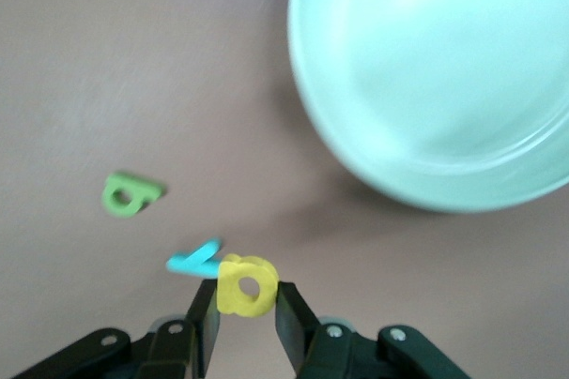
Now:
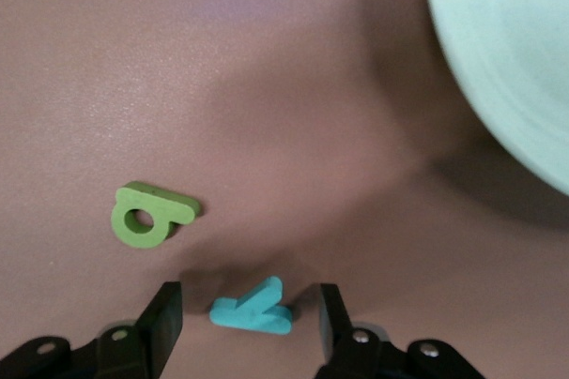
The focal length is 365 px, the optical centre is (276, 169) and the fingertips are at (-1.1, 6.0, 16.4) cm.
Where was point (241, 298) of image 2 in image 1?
[188, 253]
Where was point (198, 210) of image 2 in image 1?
[162, 191]
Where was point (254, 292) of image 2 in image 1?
[197, 248]
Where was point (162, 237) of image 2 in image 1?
[136, 210]
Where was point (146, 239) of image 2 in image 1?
[125, 211]
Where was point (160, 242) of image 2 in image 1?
[134, 213]
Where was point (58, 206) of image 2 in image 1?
[65, 187]
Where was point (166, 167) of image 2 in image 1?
[142, 161]
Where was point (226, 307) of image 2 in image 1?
[178, 259]
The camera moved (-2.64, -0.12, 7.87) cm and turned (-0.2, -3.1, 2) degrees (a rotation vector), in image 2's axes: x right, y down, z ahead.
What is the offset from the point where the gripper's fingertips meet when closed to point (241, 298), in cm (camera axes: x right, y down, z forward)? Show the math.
In image 1: (188, 253)
Lens distortion: small
Without the rotation = (188, 253) rotated by (0.2, 3.1, -2) degrees = (212, 253)
Shift in y = 253 - 298 = -45 px
Pixels from centre = 253 - 169 = 84 px
Depth = (focal length × move down - pixels from centre × move ahead) / shift = (365 × (-0.12) - 84 × 7.87) / (-45) = (-43.8 - 661.08) / (-45) = -704.88 / (-45) = 15.7 cm
Right of the camera = (x - centre x) × depth / focal length = (241 - 276) × 15.7 / 365 = -1.5 cm
Down from the camera = (y - centre y) × depth / focal length = (298 - 169) × 15.7 / 365 = 5.5 cm
Offset = (right, down, depth) - fingertips = (-1.5, 5.5, 15.7) - (-1.1, 6.0, 16.4) = (-0.4, -0.5, -0.7) cm
Between the fingers? yes
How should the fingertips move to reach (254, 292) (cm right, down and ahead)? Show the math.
In image 1: (197, 248)
Lens distortion: small
Without the rotation = (197, 248) rotated by (0.2, 3.1, -2) degrees = (220, 248)
Shift in y = 248 - 292 = -44 px
Pixels from centre = 248 - 169 = 79 px
Depth = (focal length × move down - pixels from centre × move ahead) / shift = (365 × (-0.12) - 79 × 7.87) / (-44) = (-43.8 - 621.73) / (-44) = -665.53 / (-44) = 15.1 cm
Right of the camera = (x - centre x) × depth / focal length = (254 - 276) × 15.1 / 365 = -0.9 cm
Down from the camera = (y - centre y) × depth / focal length = (292 - 169) × 15.1 / 365 = 5.1 cm
Offset = (right, down, depth) - fingertips = (-0.9, 5.1, 15.1) - (-1.1, 6.0, 16.4) = (0.2, -0.9, -1.3) cm
Between the fingers? maybe
